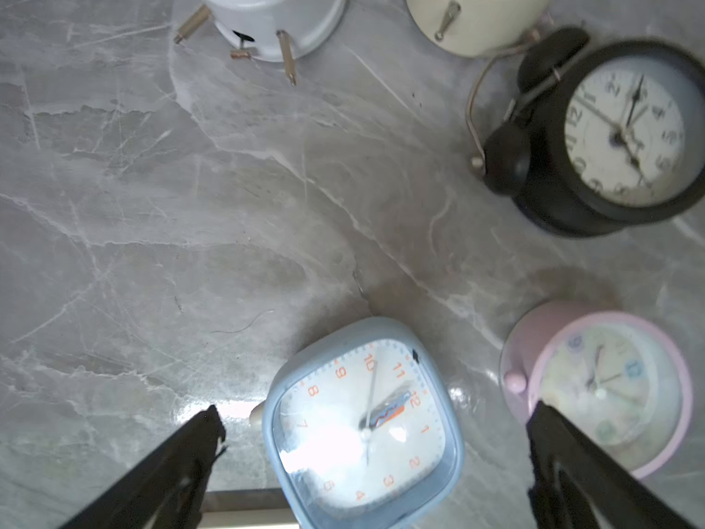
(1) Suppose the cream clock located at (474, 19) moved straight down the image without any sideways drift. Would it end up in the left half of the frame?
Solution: no
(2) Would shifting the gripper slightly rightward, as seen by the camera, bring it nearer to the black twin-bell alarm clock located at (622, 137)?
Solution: yes
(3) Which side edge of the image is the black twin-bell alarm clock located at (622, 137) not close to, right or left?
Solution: left
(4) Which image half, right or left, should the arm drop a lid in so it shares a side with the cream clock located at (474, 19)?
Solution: right
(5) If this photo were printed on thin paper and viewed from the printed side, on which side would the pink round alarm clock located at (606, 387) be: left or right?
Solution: right
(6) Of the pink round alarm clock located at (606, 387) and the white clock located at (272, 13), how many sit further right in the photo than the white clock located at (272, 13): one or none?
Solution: one
